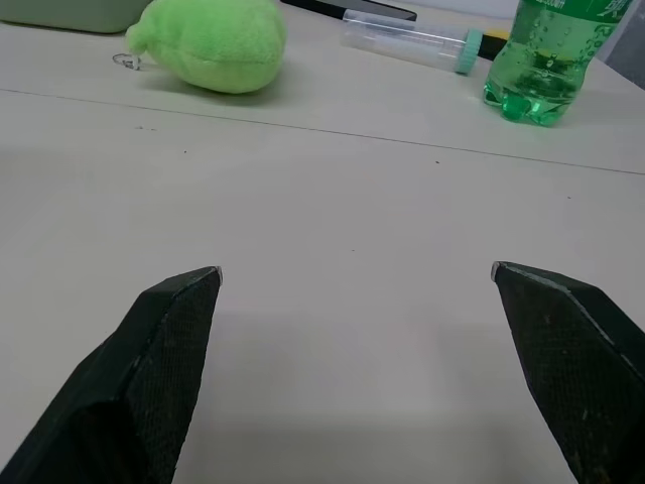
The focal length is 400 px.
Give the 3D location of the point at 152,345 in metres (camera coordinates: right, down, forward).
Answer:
(-0.027, 0.017, 0.064)

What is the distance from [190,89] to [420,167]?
0.495ft

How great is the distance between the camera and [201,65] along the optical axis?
225 mm

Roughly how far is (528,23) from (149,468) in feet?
1.08

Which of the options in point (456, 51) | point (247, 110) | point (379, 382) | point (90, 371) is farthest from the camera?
point (456, 51)

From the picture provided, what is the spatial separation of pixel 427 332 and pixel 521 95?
242 millimetres

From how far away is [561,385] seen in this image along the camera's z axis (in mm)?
73

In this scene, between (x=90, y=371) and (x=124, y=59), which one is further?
(x=124, y=59)

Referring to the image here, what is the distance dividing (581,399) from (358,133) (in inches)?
7.76

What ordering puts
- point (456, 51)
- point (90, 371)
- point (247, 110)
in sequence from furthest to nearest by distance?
point (456, 51) → point (247, 110) → point (90, 371)

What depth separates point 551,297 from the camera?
7.7cm

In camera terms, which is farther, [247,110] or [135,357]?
[247,110]

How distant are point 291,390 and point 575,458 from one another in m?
0.06

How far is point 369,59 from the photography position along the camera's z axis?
1.152 feet

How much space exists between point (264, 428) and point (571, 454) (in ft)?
0.20

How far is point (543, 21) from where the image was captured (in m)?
0.26

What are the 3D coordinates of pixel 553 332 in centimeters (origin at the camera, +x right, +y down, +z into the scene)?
(4.6, 1.8, 7.6)

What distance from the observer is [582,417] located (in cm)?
6.8

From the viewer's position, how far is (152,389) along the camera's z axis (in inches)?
2.49

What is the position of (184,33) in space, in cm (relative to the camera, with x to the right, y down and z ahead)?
(-7.3, -11.4, 21.5)

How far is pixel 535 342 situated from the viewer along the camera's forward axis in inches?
3.24

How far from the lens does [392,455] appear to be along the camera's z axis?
3.92 inches

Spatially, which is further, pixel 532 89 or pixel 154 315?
pixel 532 89
